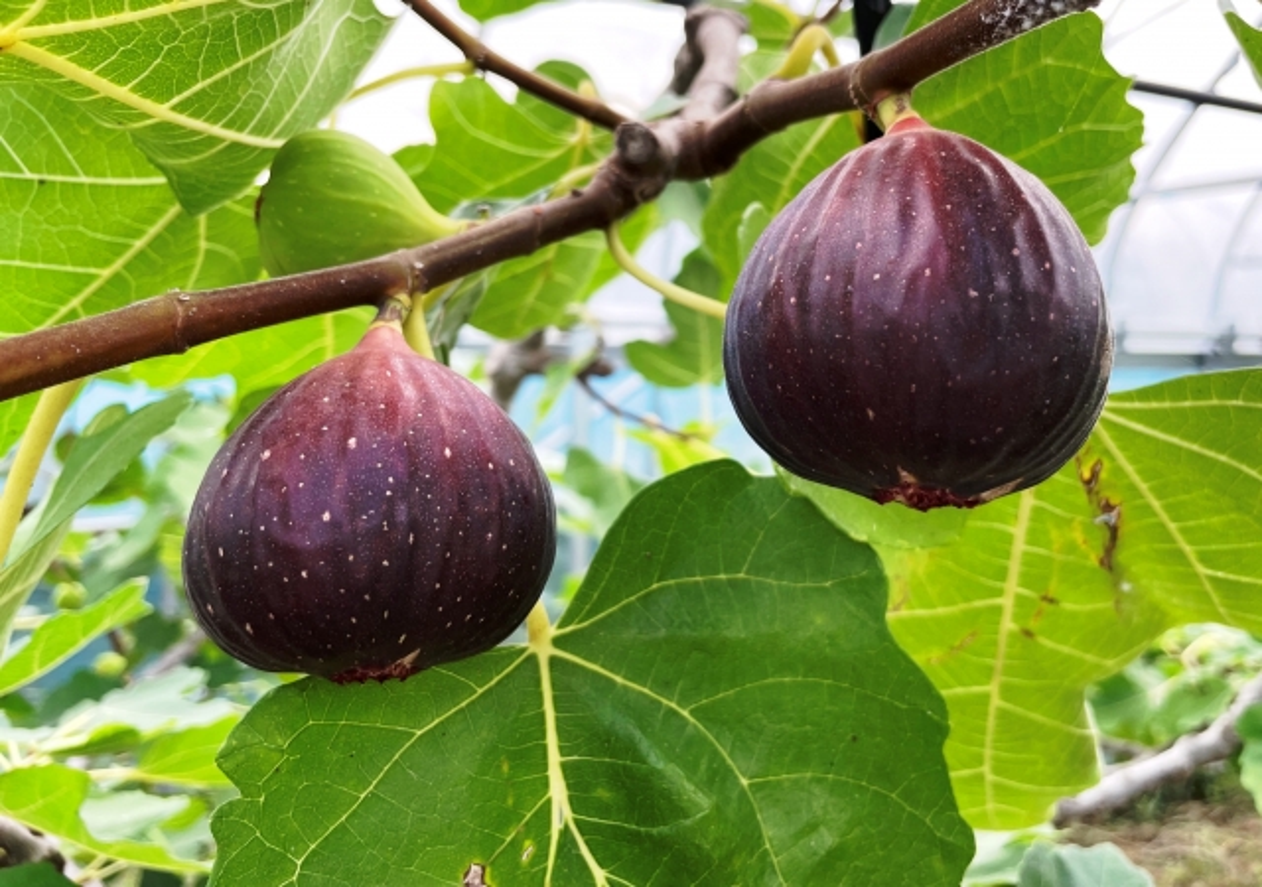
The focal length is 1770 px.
the fig located at (921, 328) grasp width - 5.4 cm
the smaller purple fig located at (369, 521) - width - 5.3 cm
length (the green unripe fig located at (340, 205)) - 3.7 cm
the green unripe fig located at (340, 205) vs the fig located at (921, 328) farther - The green unripe fig
